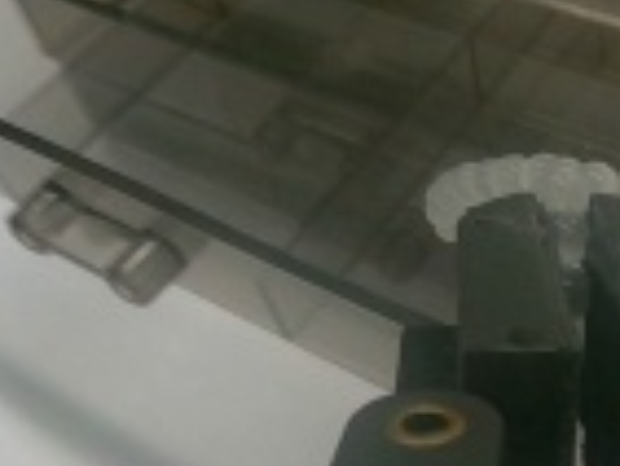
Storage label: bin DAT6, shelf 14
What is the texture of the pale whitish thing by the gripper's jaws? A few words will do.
bumpy, like rounded beads
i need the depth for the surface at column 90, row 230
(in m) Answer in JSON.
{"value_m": 0.178}
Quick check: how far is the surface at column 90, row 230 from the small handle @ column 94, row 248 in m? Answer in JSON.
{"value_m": 0.004}
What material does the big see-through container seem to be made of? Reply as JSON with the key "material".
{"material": "plastic"}
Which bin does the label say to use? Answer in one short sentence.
The label says to use bin DAT6.
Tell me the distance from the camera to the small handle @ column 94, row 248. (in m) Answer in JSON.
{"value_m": 0.175}
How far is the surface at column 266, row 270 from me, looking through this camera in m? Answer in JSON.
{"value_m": 0.152}
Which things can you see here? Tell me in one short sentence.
I can see a tinted see-through container with a handle-like part on its side, a string of pale round beads, and dark gripper jaws.
